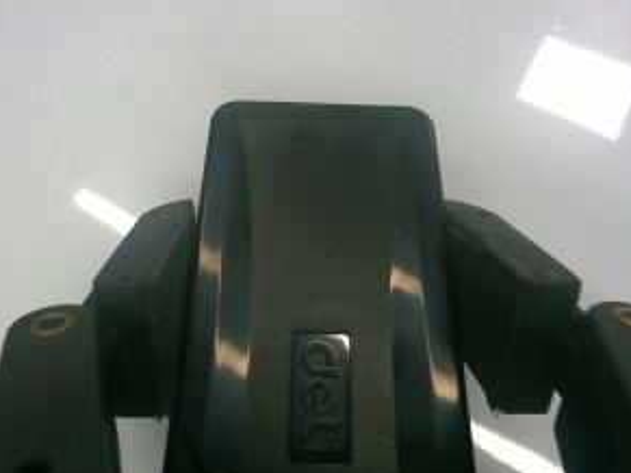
Along the camera's viewing axis, pixel (304, 376) is 8 centimetres out.
The black eraser at (322, 307) and pixel (252, 113) differ in depth, and the closer of them is the black eraser at (322, 307).
The distance between the camera and pixel (265, 248) comes out to 9 centimetres.
